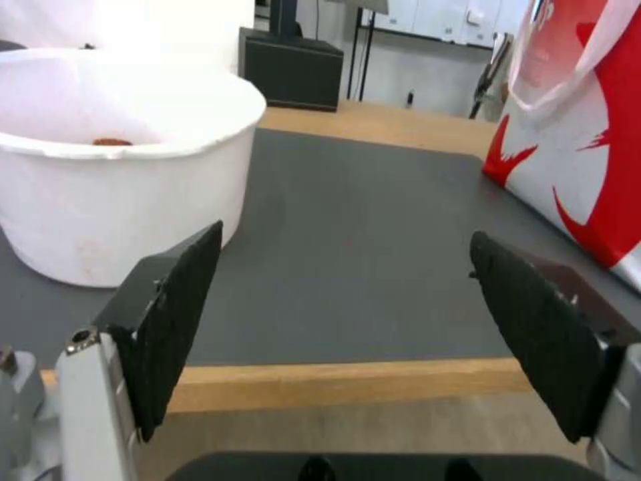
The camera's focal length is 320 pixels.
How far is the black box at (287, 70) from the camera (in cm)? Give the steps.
Real size ≈ 20.7 cm
Endpoints: (238, 64), (340, 78)
Apparent size = √((340 − 238)² + (78 − 64)²) = 103 px
Distance from the camera = focal length × real size ÷ apparent size = 320 × 20.7 ÷ 103 = 64.3 cm
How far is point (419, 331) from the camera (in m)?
0.269
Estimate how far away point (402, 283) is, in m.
0.309
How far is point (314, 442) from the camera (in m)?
1.002
